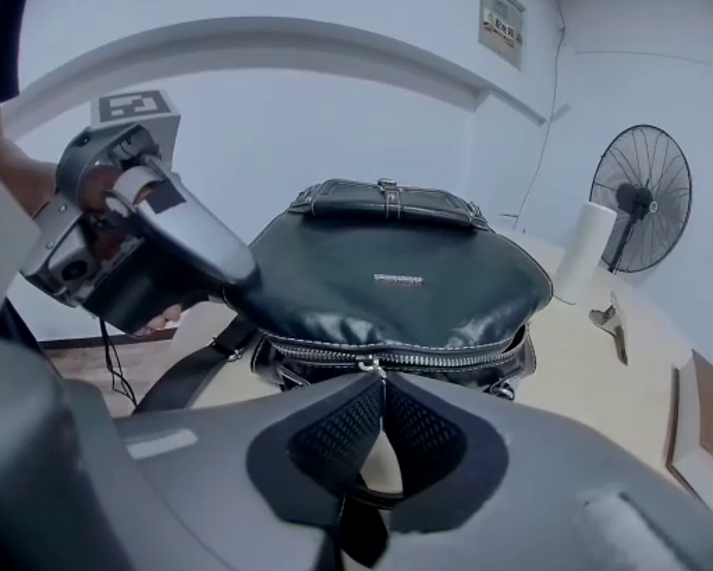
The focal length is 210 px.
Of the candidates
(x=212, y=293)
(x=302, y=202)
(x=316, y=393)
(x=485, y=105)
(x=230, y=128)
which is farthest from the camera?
(x=485, y=105)

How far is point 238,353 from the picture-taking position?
188mm

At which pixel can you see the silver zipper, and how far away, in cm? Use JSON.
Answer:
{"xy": [426, 361], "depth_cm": 11.6}

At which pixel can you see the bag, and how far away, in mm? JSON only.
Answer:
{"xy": [398, 279], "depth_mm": 149}

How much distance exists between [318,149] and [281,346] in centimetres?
93.8

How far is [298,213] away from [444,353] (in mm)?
205

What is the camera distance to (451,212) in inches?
8.60

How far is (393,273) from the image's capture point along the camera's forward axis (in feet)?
0.500

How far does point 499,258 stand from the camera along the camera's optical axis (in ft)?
0.514

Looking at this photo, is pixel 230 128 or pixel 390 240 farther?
pixel 230 128

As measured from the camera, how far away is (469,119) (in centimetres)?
88.5

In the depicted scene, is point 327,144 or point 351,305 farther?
point 327,144

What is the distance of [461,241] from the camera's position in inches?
7.59

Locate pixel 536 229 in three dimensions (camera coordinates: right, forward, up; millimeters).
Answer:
(1244, 1117, 387)

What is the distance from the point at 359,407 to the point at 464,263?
0.132 meters

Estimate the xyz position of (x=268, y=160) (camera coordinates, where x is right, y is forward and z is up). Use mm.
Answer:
(-382, 778, 512)

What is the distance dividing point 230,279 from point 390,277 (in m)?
0.104

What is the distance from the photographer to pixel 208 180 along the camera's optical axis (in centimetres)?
73.2

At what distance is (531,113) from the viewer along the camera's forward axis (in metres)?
0.826
